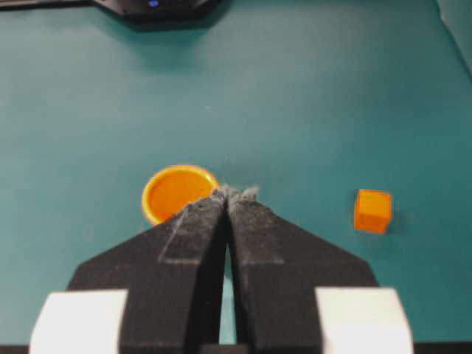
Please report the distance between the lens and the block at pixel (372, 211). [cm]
40.5

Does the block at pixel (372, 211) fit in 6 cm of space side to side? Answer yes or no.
yes

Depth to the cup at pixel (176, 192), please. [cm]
38.6

